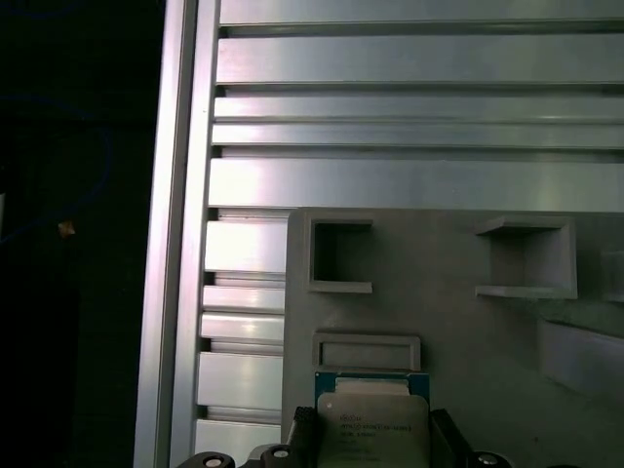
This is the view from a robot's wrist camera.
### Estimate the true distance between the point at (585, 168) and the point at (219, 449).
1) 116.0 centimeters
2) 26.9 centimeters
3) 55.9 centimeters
2)

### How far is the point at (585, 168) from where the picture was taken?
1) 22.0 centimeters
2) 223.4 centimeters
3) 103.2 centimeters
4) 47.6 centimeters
1)

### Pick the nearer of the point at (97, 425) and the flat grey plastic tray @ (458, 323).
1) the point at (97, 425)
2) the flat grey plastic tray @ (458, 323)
2)

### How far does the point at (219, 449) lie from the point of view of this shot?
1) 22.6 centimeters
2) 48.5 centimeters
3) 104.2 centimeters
1)

